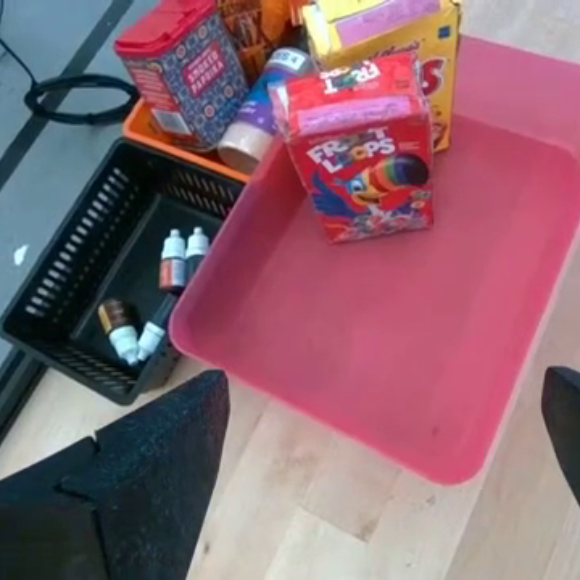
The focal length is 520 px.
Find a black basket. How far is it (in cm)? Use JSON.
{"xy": [152, 194], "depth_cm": 39.3}
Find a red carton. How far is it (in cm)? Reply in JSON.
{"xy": [352, 111], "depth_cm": 24.8}
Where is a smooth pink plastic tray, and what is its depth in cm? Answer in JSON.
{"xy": [377, 329], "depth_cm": 34.3}
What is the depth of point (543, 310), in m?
0.318
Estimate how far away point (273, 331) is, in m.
0.354
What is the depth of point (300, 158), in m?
0.269
